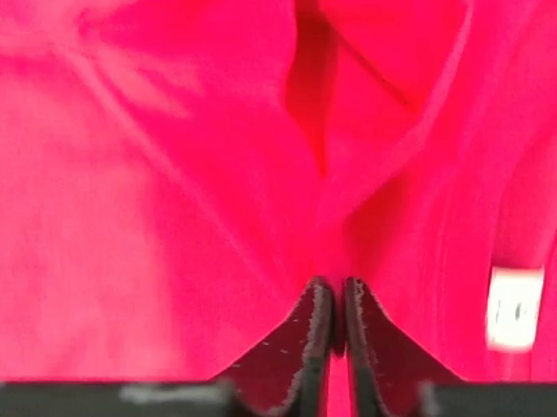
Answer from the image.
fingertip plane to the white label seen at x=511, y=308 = 1 in
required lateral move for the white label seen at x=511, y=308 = right
